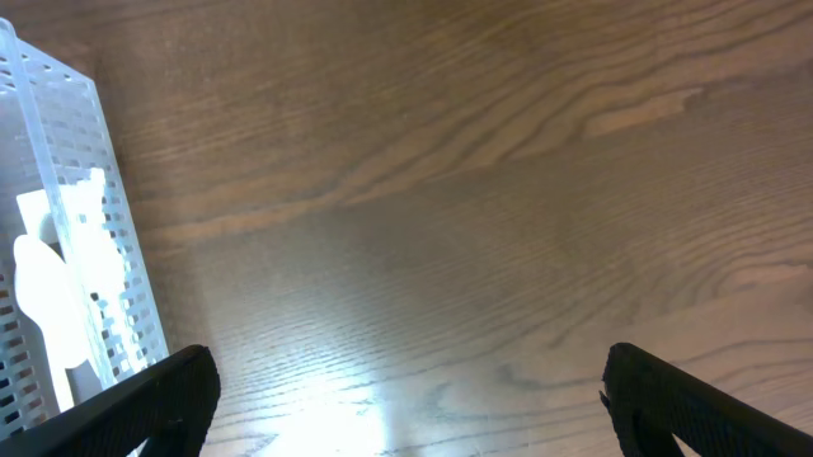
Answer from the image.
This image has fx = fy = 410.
Input: How far ahead of the fingertips, along the gripper's axis, is the white basket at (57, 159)?
A: 35.5cm
B: 19.9cm
C: 63.4cm
D: 11.1cm
Output: B
Input: Can you confirm the white basket lies to the right of the end effector?
A: Yes
B: No
Output: B
